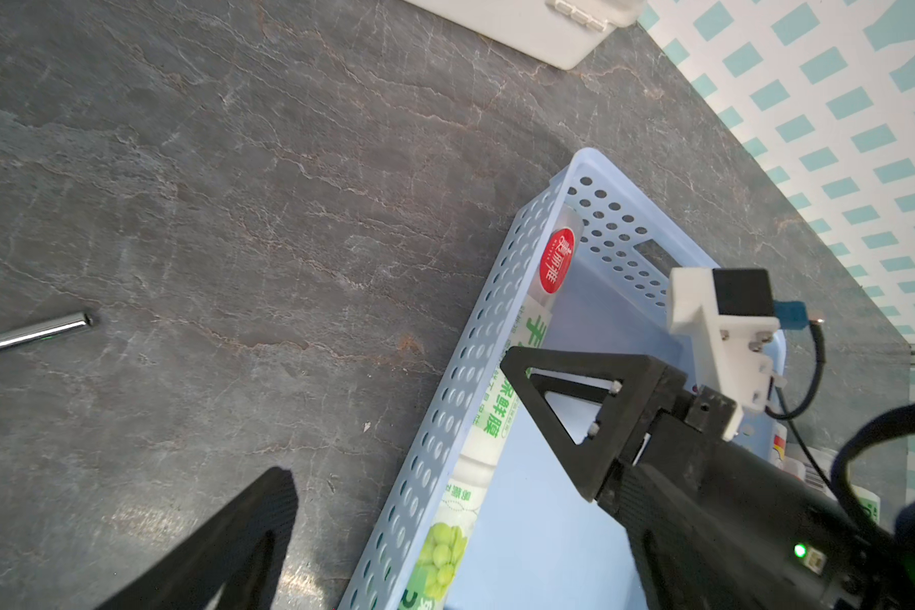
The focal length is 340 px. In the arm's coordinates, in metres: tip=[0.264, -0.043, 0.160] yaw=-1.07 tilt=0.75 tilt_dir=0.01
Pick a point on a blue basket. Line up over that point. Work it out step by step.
Blue basket: at (572, 564)
Spot straight below the gripper: (363, 414)
Error right in the image ≈ 0.170 m
Error up in the image ≈ -0.119 m
Image right, in the arm's axes = (cos(yaw), sin(yaw)) = (cos(-1.07), sin(-1.07)) = (0.480, -0.877)
Image up, in the arm's axes = (-sin(yaw), cos(yaw)) = (0.877, 0.480)
Move = error right · image right + error up · image up = 0.170 · (0.480, -0.877) + (-0.119) · (0.877, 0.480) = (-0.023, -0.206) m
Goal = tip + move = (0.264, -0.043) + (-0.023, -0.206) = (0.241, -0.249) m
Length of the move = √((-0.023)² + (-0.206)²) = 0.207 m
Lined up before moving (within 0.02 m)? 0.207 ≥ 0.02, so no
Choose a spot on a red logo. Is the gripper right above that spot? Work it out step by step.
Red logo: at (555, 261)
Spot straight below the gripper: (363, 414)
Error right in the image ≈ 0.125 m
Error up in the image ≈ 0.099 m
Image right, in the arm's axes = (cos(yaw), sin(yaw)) = (cos(-1.07), sin(-1.07)) = (0.480, -0.877)
Image up, in the arm's axes = (-sin(yaw), cos(yaw)) = (0.877, 0.480)
Move = error right · image right + error up · image up = 0.125 · (0.480, -0.877) + 0.099 · (0.877, 0.480) = (0.147, -0.062) m
Goal = tip + move = (0.264, -0.043) + (0.147, -0.062) = (0.411, -0.105) m
Length of the move = √(0.147² + (-0.062)²) = 0.160 m
Lined up (within 0.02 m)? 0.160 ≥ 0.02, so no
